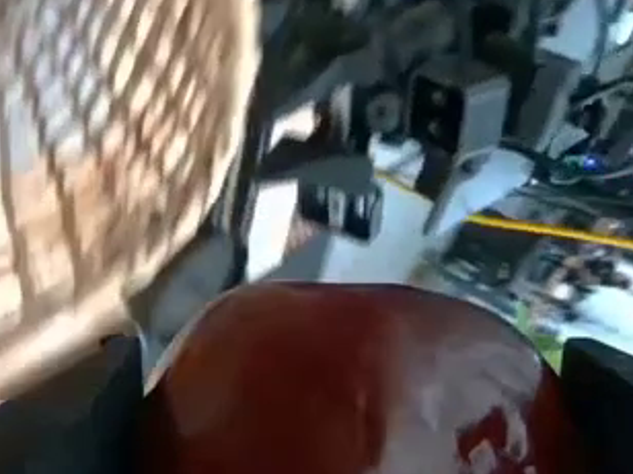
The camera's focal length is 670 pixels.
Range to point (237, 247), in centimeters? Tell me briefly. Point (237, 247) is at a depth of 62.2 cm.
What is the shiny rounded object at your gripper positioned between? It is between the two dark gripper fingers at the bottom corners of the view.
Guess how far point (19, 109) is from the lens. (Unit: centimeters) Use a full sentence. Judging by eye, point (19, 109) is 38.5 cm from the camera.
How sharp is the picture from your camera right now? The picture is quite blurry, with the background and the mesh-like surface smeared.
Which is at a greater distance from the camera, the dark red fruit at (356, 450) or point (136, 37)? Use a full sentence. Between the dark red fruit at (356, 450) and point (136, 37), the more distant from the lens is point (136, 37).
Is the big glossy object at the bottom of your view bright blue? No, it's dark red.
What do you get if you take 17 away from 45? Taking 17 away from 45 leaves 28.
